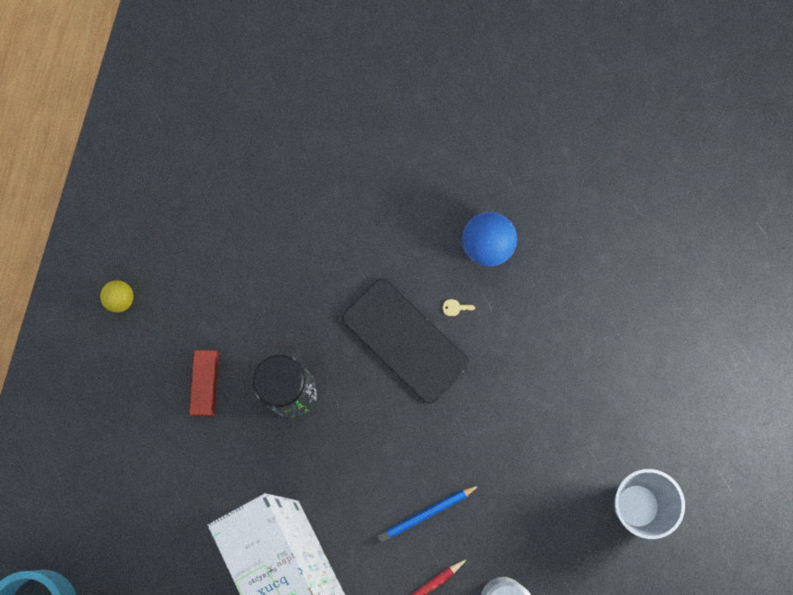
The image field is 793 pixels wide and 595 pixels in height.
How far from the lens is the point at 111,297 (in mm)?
1246

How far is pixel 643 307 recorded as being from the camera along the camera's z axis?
124.3 cm

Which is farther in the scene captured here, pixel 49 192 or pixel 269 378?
pixel 49 192

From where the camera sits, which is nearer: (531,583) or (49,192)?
(531,583)

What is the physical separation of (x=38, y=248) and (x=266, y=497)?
1146 millimetres

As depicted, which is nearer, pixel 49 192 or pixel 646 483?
pixel 646 483

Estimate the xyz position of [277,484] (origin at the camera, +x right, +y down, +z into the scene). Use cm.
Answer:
(-14.3, 22.6, 122.0)

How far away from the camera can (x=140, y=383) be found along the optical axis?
126.0 centimetres

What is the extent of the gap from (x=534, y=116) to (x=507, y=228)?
184mm

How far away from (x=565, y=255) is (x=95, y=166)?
622 millimetres

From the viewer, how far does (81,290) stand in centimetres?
129.2

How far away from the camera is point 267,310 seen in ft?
4.170

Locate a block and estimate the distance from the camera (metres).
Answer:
(204, 383), 1.239 metres

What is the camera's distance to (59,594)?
45.62 inches

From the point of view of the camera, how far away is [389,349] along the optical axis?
1242 millimetres

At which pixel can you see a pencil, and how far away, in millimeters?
(424,514), 1192 millimeters

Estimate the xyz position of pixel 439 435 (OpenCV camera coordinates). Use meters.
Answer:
(0.052, 0.166, 1.222)

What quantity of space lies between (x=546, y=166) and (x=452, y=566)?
51.0cm

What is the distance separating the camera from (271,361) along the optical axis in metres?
1.150
